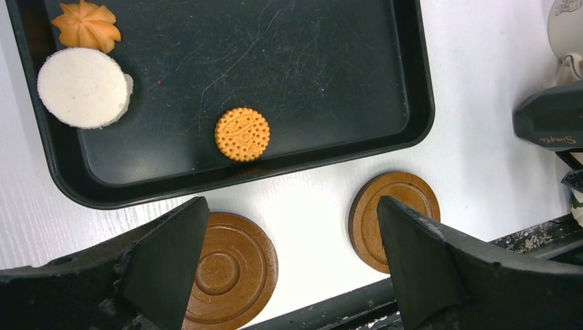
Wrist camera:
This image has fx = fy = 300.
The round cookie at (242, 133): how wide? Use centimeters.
I'd say 4.8 centimeters.

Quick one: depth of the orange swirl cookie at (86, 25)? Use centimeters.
It's about 22.4 centimeters away.

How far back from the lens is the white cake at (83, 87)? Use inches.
The white cake at (83, 87) sits about 8.3 inches away.

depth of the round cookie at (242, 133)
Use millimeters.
263 millimeters, roughly.

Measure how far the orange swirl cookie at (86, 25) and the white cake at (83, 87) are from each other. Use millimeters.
Roughly 54 millimeters in a straight line.

